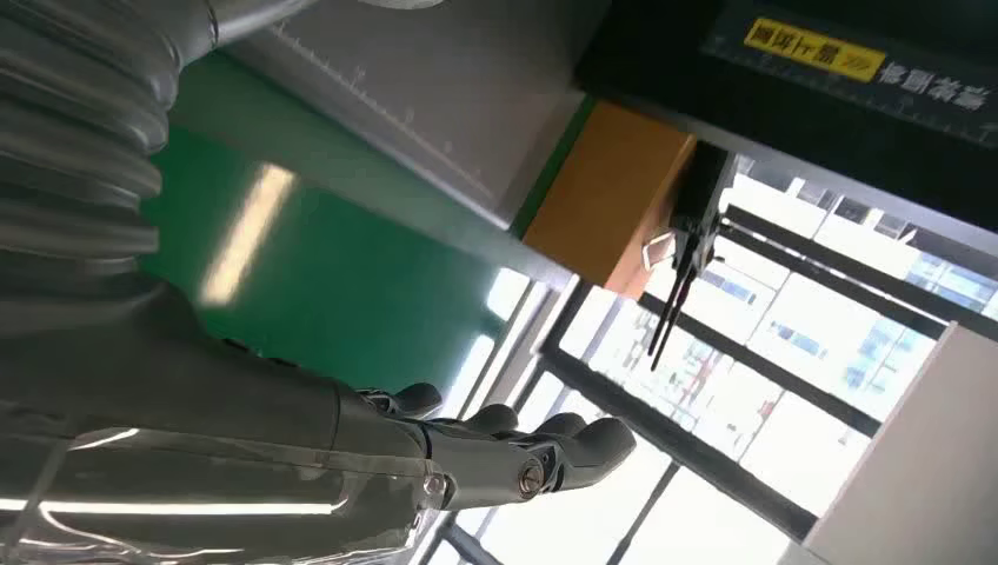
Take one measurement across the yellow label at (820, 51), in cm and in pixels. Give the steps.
Real size ≈ 9.4 cm
Opposite edges: (749, 30), (877, 68)
Size in the image = √((877 − 749)² + (68 − 30)²) = 134 px
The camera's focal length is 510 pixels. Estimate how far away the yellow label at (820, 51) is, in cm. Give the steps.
Depth = focal length × real size ÷ size in the image = 510 × 9.4 ÷ 134 = 35.8 cm
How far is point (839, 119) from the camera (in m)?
0.367
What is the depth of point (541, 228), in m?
0.613
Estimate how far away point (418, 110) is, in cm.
32.8
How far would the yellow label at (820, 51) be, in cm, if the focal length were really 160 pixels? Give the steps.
Depth = focal length × real size ÷ size in the image = 160 × 9.4 ÷ 134 = 11.2 cm
